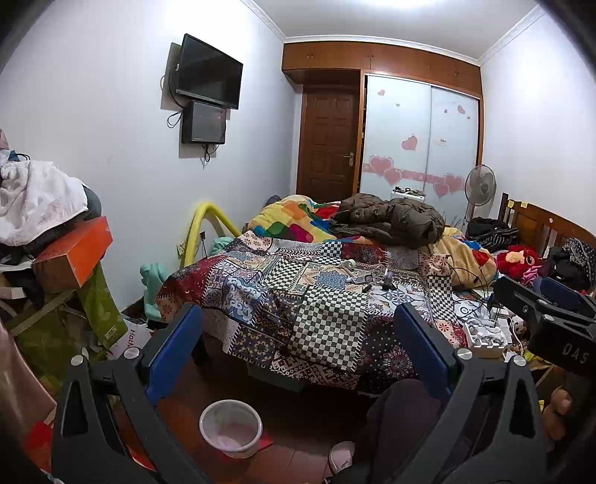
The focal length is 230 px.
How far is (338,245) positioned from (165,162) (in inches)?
44.12

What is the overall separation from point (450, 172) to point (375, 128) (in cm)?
102.9

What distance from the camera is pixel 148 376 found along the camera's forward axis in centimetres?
6.3

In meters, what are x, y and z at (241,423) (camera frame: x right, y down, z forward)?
(-0.198, 0.631, 0.580)

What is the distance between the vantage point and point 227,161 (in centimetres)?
178.2

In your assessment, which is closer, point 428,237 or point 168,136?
point 428,237

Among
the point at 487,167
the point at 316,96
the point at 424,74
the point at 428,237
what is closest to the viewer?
the point at 428,237

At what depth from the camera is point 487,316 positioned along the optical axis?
64.8cm

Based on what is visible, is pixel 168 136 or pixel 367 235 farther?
pixel 168 136

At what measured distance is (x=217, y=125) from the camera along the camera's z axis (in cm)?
143.7

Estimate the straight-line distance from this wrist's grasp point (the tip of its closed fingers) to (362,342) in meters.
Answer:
0.540

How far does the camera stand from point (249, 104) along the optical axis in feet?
6.137

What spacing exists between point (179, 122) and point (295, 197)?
0.919m

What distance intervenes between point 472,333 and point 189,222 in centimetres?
170.4

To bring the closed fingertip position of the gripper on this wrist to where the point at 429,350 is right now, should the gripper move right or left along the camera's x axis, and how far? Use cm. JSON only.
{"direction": "right", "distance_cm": 5.9}

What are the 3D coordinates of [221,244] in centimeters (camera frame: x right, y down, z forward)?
(-40.9, 2.1, 115.9)

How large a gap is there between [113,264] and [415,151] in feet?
9.470

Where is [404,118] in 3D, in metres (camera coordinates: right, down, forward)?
(1.205, -1.377, 2.136)

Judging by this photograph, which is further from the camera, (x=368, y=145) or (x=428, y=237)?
(x=368, y=145)

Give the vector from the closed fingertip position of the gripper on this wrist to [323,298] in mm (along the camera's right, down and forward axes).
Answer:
(74, 142, 540)

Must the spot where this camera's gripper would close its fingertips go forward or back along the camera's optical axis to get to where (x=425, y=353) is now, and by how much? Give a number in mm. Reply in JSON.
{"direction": "back", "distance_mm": 46}

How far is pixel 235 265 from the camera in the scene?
2.496 ft

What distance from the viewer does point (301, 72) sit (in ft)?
7.765

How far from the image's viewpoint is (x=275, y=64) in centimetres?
210.1

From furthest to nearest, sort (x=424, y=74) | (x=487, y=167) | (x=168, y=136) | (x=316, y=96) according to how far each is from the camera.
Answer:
1. (x=316, y=96)
2. (x=424, y=74)
3. (x=487, y=167)
4. (x=168, y=136)

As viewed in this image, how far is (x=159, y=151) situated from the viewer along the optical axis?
109.8 centimetres

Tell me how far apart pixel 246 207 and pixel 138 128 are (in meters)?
1.428
